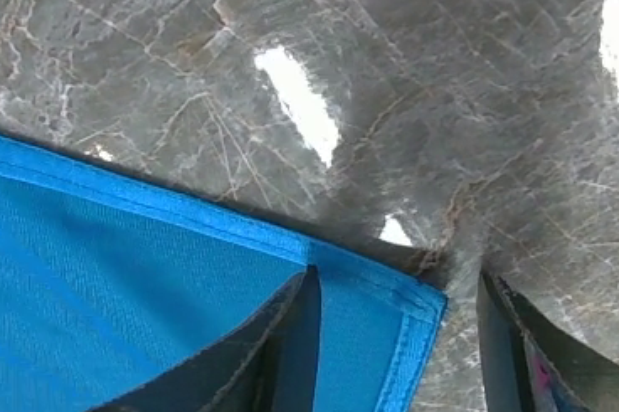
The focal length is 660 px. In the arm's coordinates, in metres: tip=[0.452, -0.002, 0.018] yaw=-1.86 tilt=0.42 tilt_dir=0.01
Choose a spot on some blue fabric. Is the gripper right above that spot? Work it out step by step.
Blue fabric: pixel (44, 279)
Where the gripper would land: (398, 281)
Error right in the image ≈ -0.089 m
Error up in the image ≈ -0.006 m
Image right, in the arm's axes = (cos(yaw), sin(yaw)) = (cos(-1.86), sin(-1.86)) = (-0.285, -0.958)
Image up, in the arm's axes = (-sin(yaw), cos(yaw)) = (0.958, -0.285)
Move = error right * image right + error up * image up = -0.089 * (-0.285, -0.958) + (-0.006) * (0.958, -0.285) = (0.020, 0.087) m
Target = tip + move = (0.452, -0.002) + (0.020, 0.087) = (0.472, 0.085) m
Length of the move = sqrt(0.020^2 + 0.087^2) = 0.089 m
Lined up (within 0.02 m)? 0.089 >= 0.02, so no
